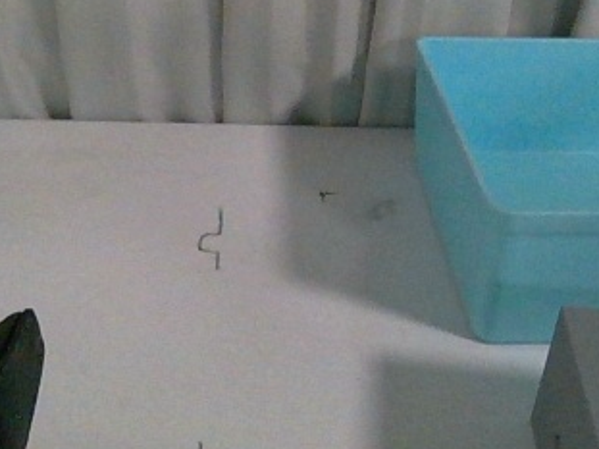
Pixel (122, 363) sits 17.6 inches from the camera.
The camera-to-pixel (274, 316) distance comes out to 19.0 inches.
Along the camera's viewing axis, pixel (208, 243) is 21.2 inches out.
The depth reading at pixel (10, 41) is 24.2 inches.
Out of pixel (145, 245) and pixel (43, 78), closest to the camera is pixel (145, 245).
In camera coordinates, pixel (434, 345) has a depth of 18.4 inches.
